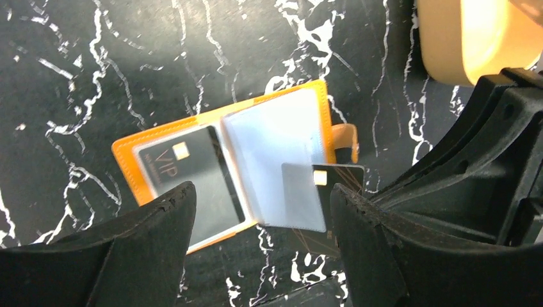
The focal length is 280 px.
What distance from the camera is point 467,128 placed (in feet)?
0.490

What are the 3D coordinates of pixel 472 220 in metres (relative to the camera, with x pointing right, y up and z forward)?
(0.117, -0.037, 0.156)

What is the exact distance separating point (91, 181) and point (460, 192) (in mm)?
230

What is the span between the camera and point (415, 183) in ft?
0.539

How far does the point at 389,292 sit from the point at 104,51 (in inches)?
7.45

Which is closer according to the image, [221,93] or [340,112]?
[221,93]

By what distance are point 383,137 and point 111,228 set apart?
9.32 inches

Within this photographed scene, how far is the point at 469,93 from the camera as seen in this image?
275 mm

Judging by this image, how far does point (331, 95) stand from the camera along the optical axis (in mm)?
225

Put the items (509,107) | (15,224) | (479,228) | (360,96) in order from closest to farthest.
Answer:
(509,107), (479,228), (15,224), (360,96)

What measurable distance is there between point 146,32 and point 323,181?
147 millimetres

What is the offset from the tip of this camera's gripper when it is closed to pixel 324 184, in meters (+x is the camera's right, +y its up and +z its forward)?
(0.042, -0.002, 0.039)

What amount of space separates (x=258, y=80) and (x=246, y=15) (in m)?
0.044

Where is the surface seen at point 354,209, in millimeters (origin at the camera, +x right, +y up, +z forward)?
(35, -21, 109)

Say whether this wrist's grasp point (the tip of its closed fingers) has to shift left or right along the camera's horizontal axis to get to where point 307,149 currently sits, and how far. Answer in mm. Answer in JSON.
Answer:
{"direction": "right", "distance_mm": 34}

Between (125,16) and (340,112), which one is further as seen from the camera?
(340,112)

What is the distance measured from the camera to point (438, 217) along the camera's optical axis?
0.162 meters

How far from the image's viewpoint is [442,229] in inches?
6.38

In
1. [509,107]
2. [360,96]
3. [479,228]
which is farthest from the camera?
[360,96]

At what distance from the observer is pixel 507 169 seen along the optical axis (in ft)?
0.440

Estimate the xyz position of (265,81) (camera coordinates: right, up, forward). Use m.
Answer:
(-0.001, 0.055, 0.203)

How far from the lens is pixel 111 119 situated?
0.179 metres

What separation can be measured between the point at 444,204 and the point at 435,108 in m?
0.143

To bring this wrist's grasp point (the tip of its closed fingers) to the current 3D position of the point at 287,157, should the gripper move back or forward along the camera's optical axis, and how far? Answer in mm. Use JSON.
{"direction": "forward", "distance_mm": 65}

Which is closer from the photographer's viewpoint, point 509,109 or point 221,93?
point 509,109

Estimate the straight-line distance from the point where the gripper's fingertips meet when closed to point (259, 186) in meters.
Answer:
0.069

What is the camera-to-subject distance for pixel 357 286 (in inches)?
4.18
